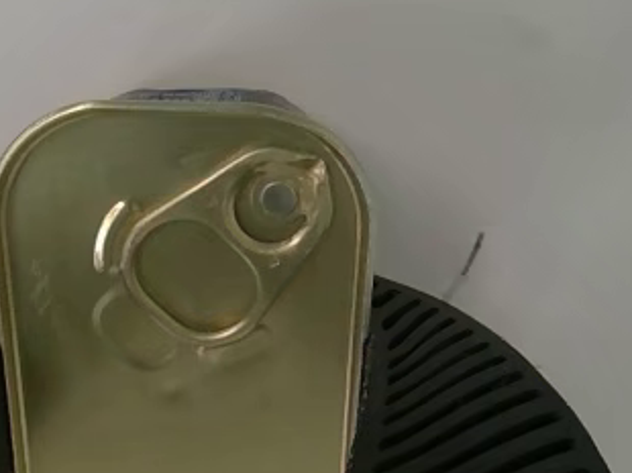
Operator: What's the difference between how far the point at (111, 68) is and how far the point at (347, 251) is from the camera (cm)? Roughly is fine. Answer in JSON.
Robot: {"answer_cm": 6}
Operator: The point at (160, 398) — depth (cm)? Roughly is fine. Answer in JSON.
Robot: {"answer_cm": 11}
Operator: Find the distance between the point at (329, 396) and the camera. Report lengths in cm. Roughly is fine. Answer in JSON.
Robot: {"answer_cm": 11}
